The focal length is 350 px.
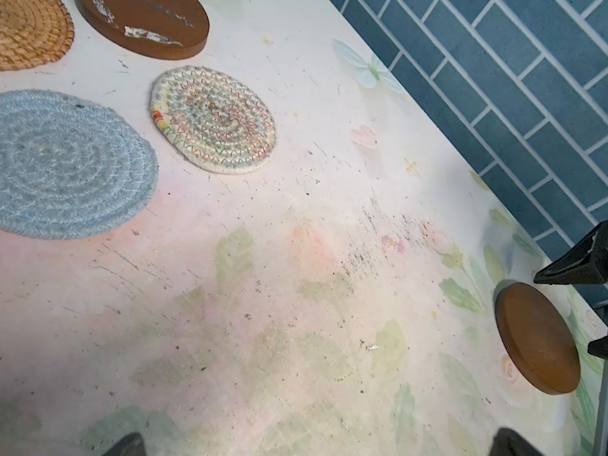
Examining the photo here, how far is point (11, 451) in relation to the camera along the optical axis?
15.6cm

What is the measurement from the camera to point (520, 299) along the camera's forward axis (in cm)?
36.7

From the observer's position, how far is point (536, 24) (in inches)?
17.24

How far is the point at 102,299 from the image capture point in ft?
0.664

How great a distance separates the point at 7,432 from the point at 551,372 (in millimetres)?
417

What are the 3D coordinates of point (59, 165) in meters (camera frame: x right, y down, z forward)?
(-0.150, -0.036, 0.224)

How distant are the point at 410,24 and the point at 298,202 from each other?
39.3cm

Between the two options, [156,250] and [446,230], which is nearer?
[156,250]

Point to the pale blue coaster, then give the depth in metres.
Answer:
[47,166], 0.220 metres

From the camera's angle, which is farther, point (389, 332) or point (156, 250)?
point (389, 332)

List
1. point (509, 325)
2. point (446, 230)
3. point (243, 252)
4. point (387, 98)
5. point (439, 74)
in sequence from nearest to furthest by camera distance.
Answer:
point (243, 252)
point (509, 325)
point (446, 230)
point (387, 98)
point (439, 74)

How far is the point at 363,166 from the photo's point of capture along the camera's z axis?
0.372 metres

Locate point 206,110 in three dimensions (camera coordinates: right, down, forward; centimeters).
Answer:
(-8.2, -9.1, 30.3)

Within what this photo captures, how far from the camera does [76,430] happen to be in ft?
0.554

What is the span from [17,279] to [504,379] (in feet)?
1.229

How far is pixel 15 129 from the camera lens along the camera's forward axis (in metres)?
0.223

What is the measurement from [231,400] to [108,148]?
0.572 feet

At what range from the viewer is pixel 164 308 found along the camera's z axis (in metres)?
0.214
